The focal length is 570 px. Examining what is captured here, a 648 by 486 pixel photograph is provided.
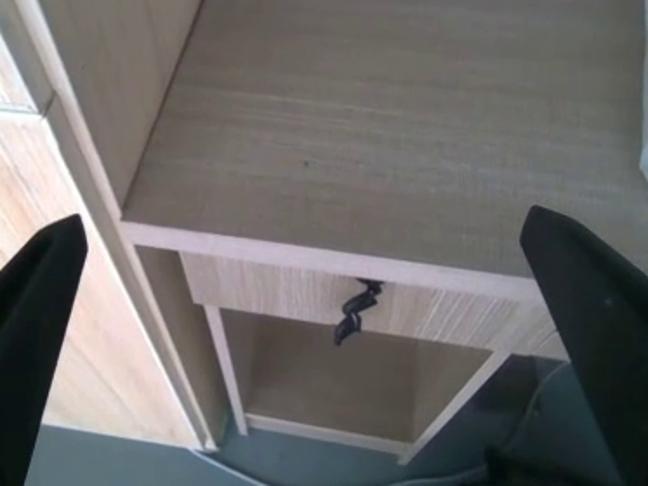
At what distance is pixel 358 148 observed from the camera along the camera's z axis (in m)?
0.416

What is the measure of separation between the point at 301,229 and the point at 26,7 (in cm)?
20.5

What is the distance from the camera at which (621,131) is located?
0.446 metres

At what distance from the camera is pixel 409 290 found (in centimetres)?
42.7

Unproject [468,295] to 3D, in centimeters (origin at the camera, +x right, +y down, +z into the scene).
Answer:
(10.3, 3.9, 42.8)

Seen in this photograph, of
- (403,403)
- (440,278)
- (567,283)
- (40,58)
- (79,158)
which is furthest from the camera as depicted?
(403,403)

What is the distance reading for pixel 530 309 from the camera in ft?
1.421

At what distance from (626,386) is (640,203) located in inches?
13.85

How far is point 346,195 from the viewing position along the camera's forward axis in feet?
1.289

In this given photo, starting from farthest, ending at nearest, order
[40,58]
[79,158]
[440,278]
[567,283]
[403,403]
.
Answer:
1. [403,403]
2. [440,278]
3. [79,158]
4. [40,58]
5. [567,283]

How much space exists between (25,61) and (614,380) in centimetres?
25.8

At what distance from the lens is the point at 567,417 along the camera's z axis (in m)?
1.046

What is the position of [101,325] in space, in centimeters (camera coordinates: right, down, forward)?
(-20.1, 7.5, 48.5)

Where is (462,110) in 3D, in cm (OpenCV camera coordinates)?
(10.2, -10.0, 44.5)

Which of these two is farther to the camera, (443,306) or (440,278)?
(443,306)

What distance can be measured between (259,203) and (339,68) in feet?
0.486

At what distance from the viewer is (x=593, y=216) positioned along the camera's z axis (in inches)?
15.82

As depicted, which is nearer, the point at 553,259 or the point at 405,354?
the point at 553,259

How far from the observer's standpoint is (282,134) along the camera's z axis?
1.370ft

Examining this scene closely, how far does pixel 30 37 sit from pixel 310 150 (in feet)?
0.688

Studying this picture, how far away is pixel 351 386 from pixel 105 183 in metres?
0.672

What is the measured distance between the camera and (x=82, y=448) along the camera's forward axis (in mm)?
939

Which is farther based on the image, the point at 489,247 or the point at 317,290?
the point at 317,290
